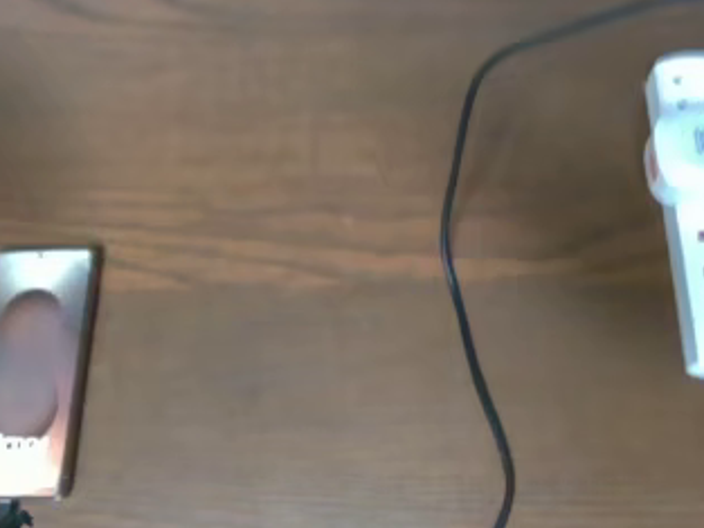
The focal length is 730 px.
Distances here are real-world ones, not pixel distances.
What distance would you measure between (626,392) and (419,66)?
262 mm

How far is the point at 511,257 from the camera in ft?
1.513

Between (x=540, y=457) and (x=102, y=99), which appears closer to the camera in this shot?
(x=540, y=457)

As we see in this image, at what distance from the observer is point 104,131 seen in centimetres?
53.2

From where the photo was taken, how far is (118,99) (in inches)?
21.27

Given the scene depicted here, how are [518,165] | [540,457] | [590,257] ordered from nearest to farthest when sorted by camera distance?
1. [540,457]
2. [590,257]
3. [518,165]

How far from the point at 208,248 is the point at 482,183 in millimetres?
186

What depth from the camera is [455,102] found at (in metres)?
0.507

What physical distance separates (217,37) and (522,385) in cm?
33.5

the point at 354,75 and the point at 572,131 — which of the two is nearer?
the point at 572,131

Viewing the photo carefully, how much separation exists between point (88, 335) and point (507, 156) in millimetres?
298

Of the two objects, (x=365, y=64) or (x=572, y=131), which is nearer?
(x=572, y=131)

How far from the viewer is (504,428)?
1.387 ft

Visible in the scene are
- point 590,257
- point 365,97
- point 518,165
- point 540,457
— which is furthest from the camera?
point 365,97

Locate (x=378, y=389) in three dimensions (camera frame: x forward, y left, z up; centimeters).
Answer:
(44.1, -1.7, -7.7)

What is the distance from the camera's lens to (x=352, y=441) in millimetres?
431

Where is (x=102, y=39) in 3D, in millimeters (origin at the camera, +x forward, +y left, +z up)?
(562, 188, 169)

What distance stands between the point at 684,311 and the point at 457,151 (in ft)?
0.578

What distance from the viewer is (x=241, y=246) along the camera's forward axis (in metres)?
0.486

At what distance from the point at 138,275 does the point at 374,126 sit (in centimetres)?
18.8

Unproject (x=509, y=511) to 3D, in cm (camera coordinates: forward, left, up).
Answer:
(40.6, -9.0, -14.1)

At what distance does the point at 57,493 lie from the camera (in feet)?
1.423

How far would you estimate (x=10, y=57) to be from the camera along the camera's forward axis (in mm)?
566
